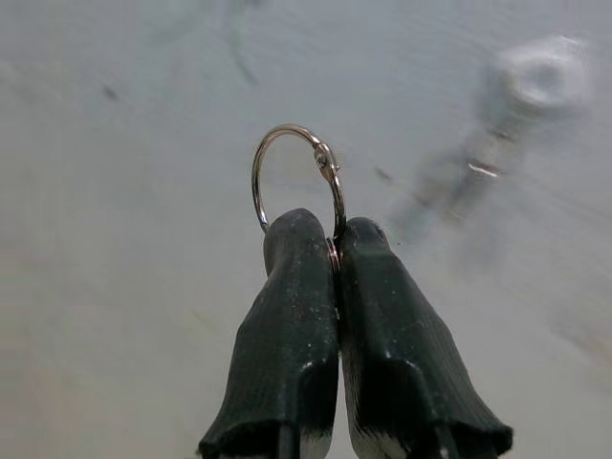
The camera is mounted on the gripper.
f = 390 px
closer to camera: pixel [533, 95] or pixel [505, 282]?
pixel [533, 95]
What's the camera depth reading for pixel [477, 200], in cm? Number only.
25.2
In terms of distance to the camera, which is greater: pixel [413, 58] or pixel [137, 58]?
pixel [137, 58]
